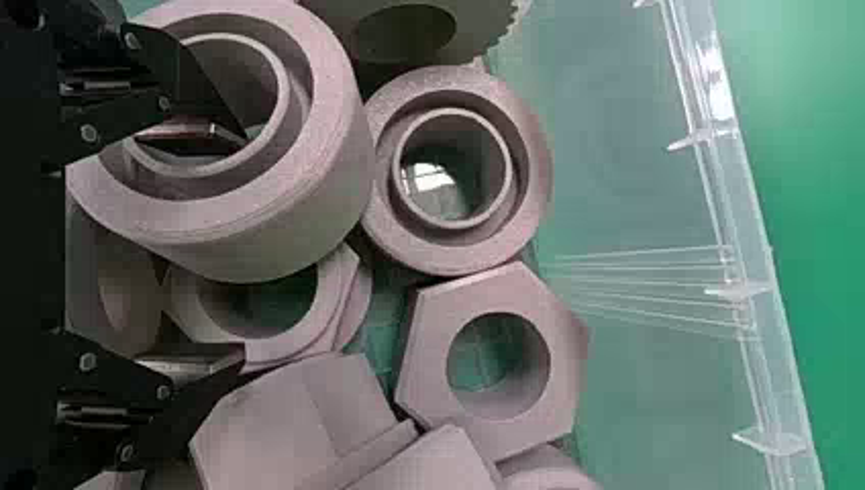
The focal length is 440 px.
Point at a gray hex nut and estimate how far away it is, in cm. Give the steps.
Location: (515, 415)
Edge pixels: (406, 341), (580, 376)
Size in pixels = √((580 − 406)² + (376 − 341)²) = 177 px
Actual size ≈ 8.4 cm
Depth = focal length × actual size ÷ size in pixels = 440 × 8.4 ÷ 177 = 20.9 cm
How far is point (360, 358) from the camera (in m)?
0.203
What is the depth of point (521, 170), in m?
0.212
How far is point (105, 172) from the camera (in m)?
0.135
